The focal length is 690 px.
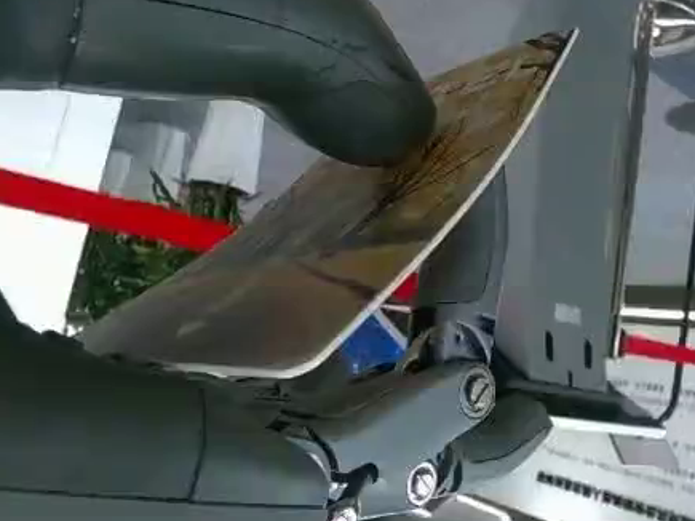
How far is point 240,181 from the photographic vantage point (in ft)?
9.442

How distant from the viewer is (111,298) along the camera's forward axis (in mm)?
2954

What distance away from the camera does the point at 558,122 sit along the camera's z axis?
1.229m

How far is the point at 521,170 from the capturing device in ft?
4.029

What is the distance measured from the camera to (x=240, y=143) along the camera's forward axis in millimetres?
2899
